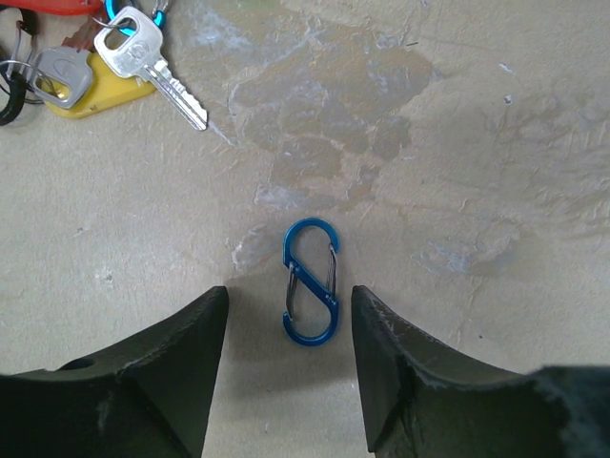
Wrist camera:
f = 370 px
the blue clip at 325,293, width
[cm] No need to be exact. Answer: Approximately 2 centimetres.
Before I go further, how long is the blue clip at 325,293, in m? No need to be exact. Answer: Somewhere around 0.05 metres.
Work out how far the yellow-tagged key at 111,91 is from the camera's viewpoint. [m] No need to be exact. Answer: Depth: 0.15 metres.
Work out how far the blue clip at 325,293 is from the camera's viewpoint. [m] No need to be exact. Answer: Approximately 0.15 metres.
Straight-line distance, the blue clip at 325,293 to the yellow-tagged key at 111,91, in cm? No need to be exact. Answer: I'd say 12 centimetres.
